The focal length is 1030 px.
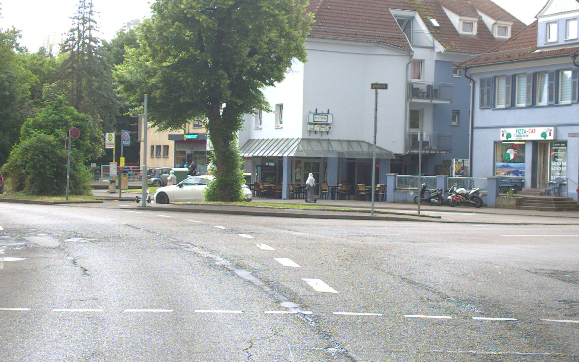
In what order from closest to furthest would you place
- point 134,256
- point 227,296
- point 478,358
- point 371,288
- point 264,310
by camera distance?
1. point 478,358
2. point 264,310
3. point 227,296
4. point 371,288
5. point 134,256

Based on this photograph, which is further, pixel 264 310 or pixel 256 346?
pixel 264 310

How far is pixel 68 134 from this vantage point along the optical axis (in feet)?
145

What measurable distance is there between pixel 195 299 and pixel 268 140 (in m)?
49.8

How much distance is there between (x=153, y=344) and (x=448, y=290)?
560 cm

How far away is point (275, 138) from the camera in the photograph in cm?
6045

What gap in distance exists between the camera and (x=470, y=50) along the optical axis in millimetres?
59836

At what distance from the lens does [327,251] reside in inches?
732

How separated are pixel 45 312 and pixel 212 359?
9.55 ft

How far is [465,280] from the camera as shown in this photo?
1456 centimetres

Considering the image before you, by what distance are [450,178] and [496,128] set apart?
16.8 feet

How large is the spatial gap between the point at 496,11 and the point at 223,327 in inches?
2257

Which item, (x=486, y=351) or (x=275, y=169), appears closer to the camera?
(x=486, y=351)

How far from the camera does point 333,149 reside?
56613mm

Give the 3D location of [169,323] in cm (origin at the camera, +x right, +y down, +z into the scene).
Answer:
(-111, 136, 968)

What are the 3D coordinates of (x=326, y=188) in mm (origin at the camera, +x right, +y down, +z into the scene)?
(2427, 679, 64696)

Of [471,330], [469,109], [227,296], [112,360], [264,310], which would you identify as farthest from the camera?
[469,109]

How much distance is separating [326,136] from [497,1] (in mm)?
17181

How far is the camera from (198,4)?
3297 cm

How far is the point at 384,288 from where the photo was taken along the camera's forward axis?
13108mm

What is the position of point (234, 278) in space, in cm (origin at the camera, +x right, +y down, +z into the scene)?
(-70, 132, 1361)

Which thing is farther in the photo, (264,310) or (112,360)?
(264,310)

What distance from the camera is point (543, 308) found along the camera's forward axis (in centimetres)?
1171
